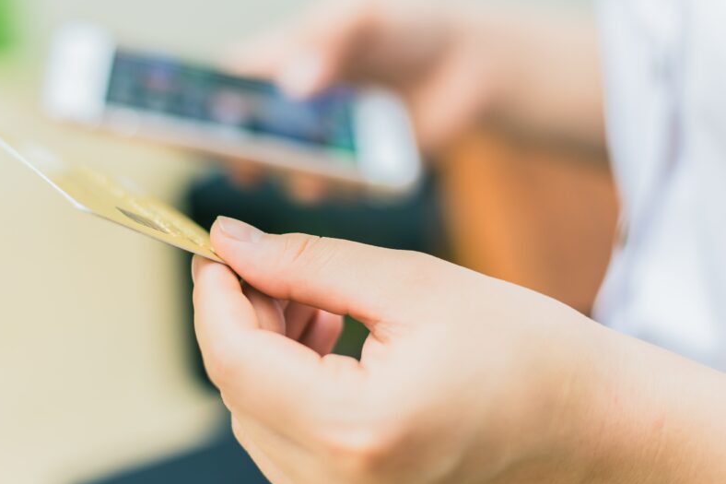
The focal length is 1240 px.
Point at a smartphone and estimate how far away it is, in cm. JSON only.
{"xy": [228, 112], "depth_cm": 46.8}
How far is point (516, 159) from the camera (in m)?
0.54
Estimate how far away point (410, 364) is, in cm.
28.8
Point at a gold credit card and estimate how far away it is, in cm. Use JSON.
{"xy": [110, 196], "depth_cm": 31.3}
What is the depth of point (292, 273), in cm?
30.3
